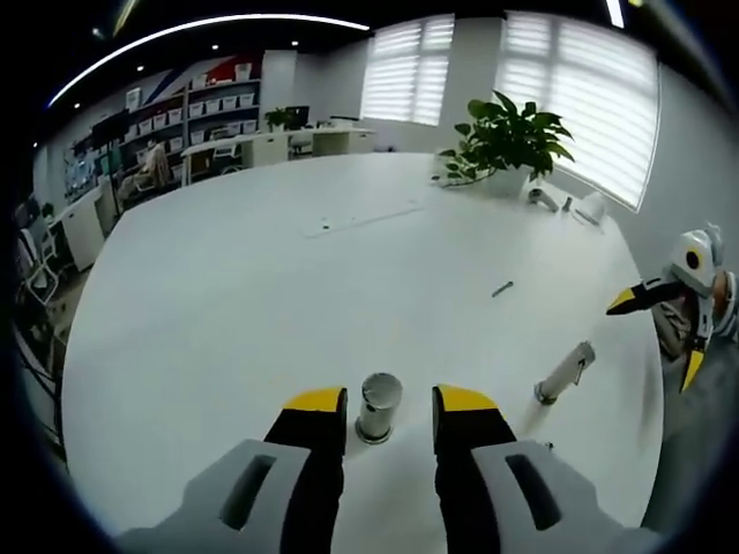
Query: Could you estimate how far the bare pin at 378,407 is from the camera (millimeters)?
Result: About 101 mm
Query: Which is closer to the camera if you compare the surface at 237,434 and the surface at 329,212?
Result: The surface at 237,434
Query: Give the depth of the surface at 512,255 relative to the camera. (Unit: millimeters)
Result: About 374 mm
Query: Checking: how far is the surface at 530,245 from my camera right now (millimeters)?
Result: About 422 mm
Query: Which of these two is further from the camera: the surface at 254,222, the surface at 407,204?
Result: The surface at 407,204
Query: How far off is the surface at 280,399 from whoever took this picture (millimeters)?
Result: About 153 mm
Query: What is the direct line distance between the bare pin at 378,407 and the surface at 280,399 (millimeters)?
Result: About 96 mm
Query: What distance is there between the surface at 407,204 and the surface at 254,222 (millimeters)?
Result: About 302 mm
